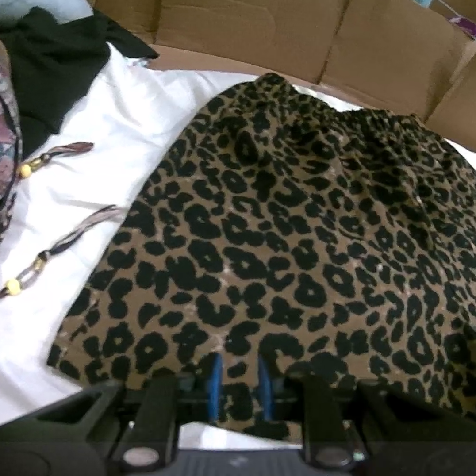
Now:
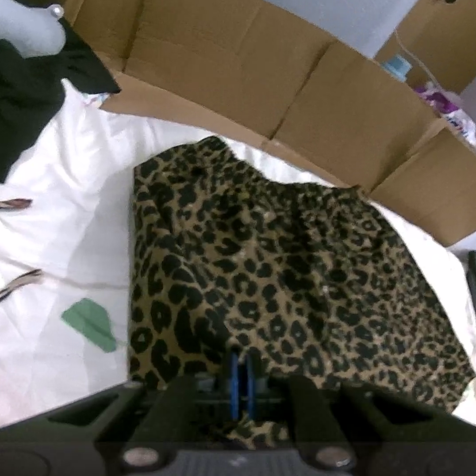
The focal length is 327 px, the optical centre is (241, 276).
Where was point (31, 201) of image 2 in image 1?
[93, 145]
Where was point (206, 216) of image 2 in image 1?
[283, 143]
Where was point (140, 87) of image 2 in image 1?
[177, 52]
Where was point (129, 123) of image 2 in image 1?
[179, 75]
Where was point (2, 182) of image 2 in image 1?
[57, 133]
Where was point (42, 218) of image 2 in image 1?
[108, 159]
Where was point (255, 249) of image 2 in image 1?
[341, 167]
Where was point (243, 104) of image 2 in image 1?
[282, 54]
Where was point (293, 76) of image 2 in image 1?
[326, 20]
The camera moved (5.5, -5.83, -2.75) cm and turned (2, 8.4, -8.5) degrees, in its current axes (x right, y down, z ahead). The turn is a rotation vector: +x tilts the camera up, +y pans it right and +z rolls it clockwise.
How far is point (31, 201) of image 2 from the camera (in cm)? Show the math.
Same point in image 1: (93, 145)
Lens distortion: too large to triangulate
Estimated depth ≈ 26.9 cm
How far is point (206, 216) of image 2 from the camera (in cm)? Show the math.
Same point in image 1: (283, 143)
Lens distortion: too large to triangulate
Estimated depth ≈ 36.3 cm
